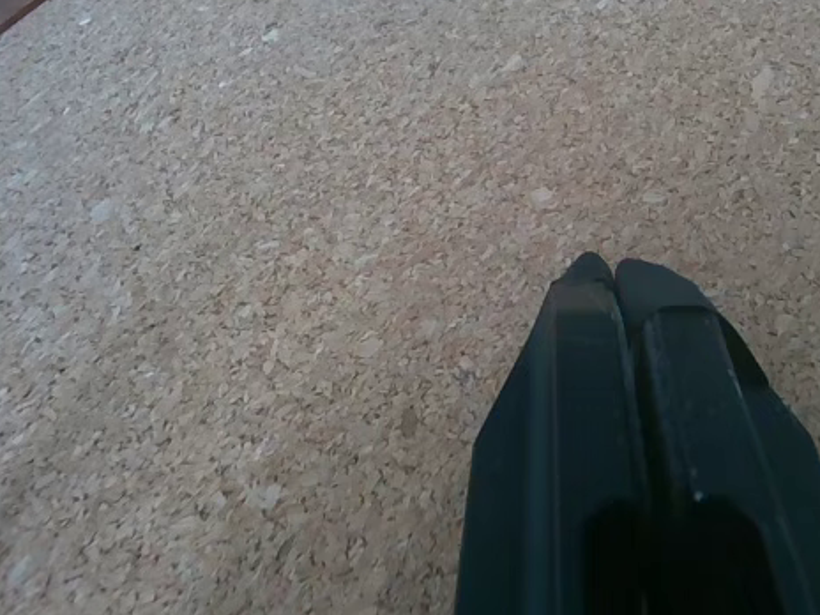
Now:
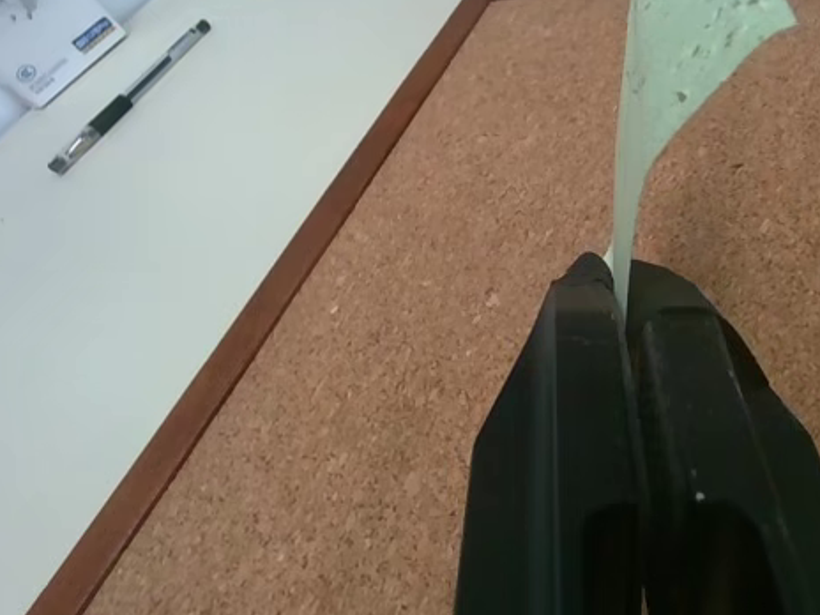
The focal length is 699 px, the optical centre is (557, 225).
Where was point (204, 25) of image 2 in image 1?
out of view
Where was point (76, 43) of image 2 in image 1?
out of view
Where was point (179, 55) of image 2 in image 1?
out of view
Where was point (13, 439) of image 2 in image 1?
out of view
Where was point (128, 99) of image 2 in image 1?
out of view
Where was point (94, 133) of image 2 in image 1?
out of view
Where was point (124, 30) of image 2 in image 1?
out of view
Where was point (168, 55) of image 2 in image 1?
out of view
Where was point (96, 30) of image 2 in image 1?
out of view
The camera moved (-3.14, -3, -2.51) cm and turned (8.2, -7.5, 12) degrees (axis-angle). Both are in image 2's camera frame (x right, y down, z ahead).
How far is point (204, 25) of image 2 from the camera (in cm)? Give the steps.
In image 1: out of view, so can't triangulate
Estimated depth ≈ 47.8 cm
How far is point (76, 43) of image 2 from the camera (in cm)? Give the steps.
In image 1: out of view, so can't triangulate
Estimated depth ≈ 54.0 cm
